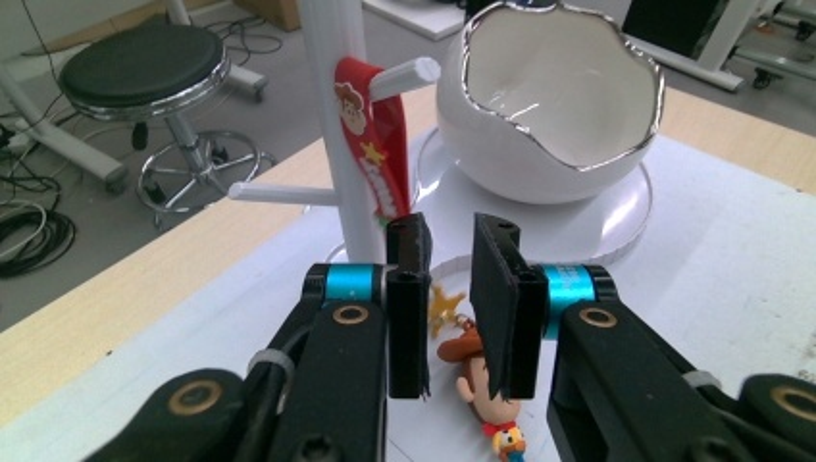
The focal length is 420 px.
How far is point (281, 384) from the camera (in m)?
0.063
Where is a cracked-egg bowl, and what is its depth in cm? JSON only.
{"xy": [549, 104], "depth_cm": 29.5}
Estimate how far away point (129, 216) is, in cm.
116.4
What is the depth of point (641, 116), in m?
0.251
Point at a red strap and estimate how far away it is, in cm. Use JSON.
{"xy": [376, 145], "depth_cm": 14.2}
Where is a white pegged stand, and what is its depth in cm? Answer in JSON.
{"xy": [343, 145], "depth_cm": 15.9}
